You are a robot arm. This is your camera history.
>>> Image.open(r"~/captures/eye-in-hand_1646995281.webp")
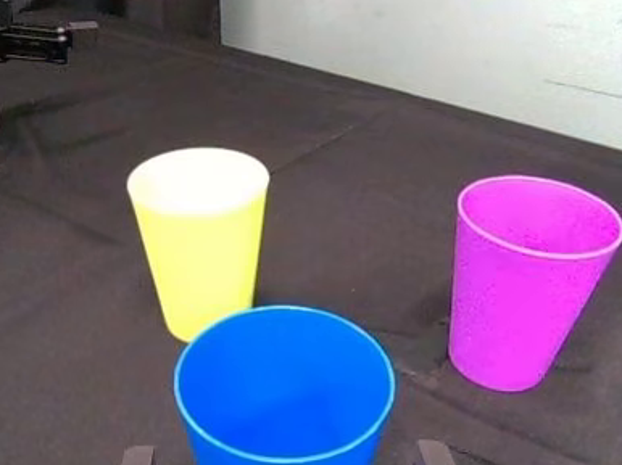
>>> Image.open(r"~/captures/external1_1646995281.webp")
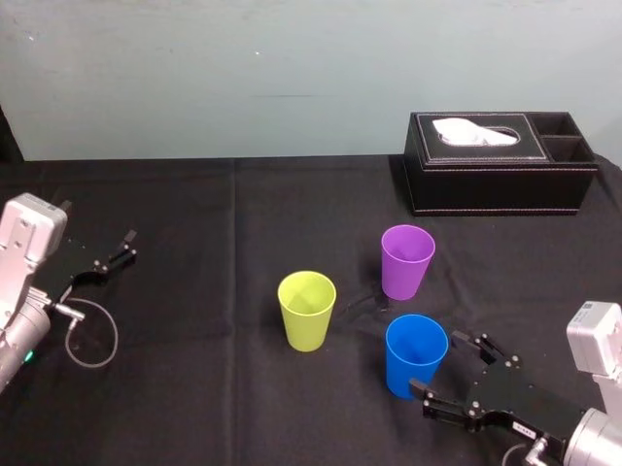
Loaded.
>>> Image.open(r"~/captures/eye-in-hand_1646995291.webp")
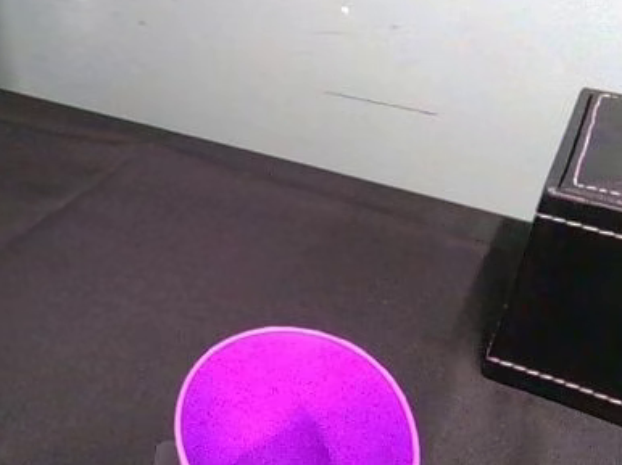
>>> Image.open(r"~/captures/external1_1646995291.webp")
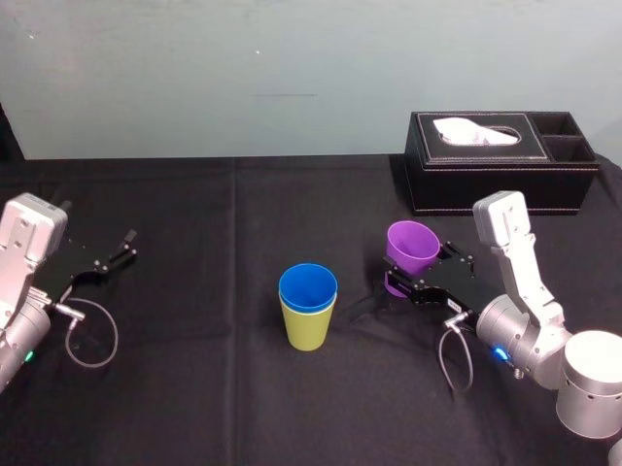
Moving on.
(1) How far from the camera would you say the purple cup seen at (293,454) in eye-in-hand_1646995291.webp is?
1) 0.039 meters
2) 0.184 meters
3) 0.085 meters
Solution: 2
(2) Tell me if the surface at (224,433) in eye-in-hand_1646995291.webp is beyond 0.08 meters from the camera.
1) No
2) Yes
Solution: 2
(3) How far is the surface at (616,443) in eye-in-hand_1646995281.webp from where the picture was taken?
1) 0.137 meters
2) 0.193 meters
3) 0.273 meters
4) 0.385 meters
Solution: 3
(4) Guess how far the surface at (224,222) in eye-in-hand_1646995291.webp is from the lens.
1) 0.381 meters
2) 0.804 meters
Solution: 1
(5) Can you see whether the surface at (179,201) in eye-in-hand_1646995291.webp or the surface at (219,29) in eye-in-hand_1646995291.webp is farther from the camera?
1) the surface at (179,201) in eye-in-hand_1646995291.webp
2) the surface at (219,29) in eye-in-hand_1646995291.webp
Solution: 2
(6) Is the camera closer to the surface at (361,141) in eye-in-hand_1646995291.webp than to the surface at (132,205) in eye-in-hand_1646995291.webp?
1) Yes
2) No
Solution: 2
